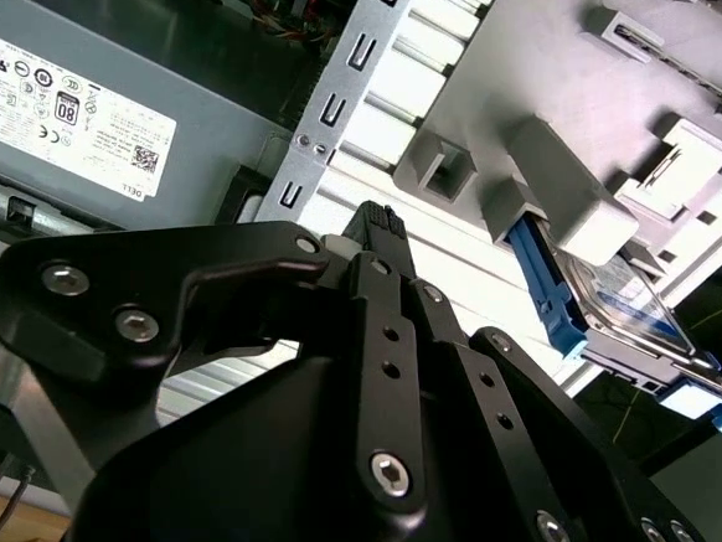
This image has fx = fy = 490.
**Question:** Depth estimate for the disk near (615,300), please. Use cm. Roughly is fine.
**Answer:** 29 centimeters.

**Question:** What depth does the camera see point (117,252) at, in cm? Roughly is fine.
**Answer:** 8 centimeters.

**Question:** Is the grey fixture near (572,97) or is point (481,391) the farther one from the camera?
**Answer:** The grey fixture near (572,97).

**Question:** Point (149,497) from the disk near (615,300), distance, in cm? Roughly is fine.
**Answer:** 29 centimeters.

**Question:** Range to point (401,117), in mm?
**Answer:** 347 millimeters.

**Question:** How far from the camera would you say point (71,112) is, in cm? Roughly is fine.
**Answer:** 19 centimeters.

